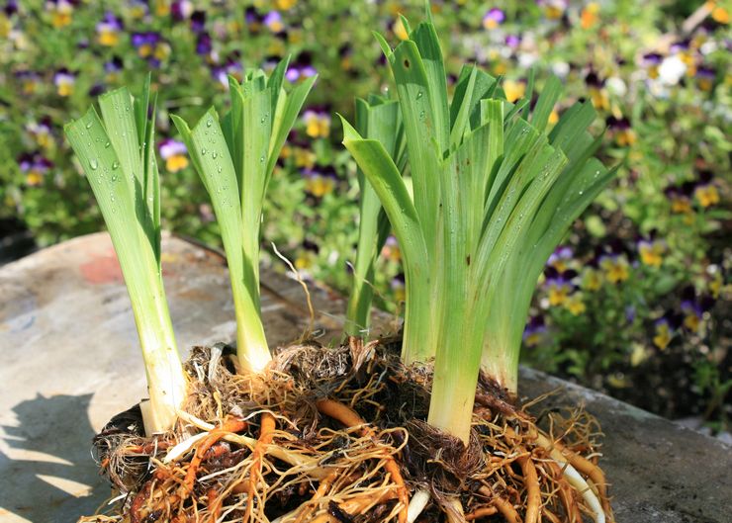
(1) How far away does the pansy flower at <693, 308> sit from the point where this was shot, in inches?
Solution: 38.7in
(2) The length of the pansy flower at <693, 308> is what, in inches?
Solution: 1.4in
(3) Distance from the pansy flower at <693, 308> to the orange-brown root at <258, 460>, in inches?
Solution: 19.6in
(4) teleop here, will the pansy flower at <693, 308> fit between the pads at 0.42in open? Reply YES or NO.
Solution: NO
